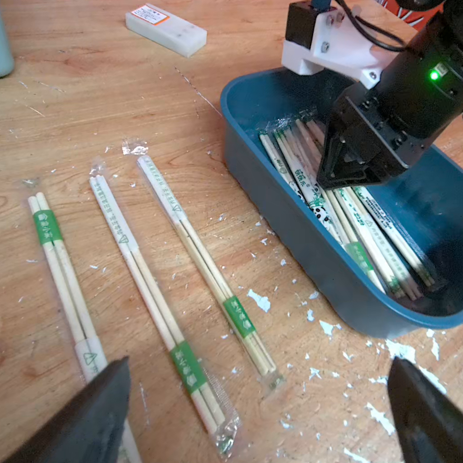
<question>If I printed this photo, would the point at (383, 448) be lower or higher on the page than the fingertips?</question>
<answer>Lower</answer>
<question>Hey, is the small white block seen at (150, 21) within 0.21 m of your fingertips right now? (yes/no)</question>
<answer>No</answer>
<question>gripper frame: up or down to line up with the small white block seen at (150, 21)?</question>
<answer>Up</answer>
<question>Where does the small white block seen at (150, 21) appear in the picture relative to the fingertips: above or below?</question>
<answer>Above</answer>
